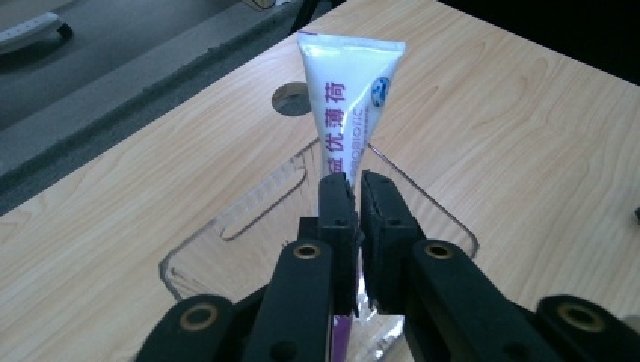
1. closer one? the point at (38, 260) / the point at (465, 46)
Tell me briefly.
The point at (38, 260) is the nearer one.
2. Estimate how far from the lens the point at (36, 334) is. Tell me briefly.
The depth is 23.0 centimetres.
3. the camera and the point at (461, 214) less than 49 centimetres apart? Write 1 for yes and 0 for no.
1
